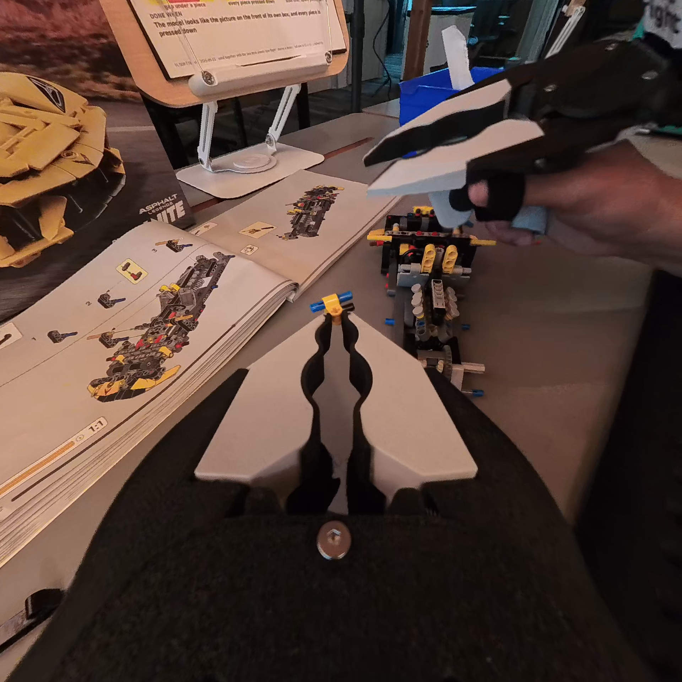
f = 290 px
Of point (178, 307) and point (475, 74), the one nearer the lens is point (178, 307).
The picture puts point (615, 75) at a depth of 15 cm.
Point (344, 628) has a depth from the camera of 4 cm.
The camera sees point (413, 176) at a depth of 18 cm.
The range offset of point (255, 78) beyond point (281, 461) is 29 cm.
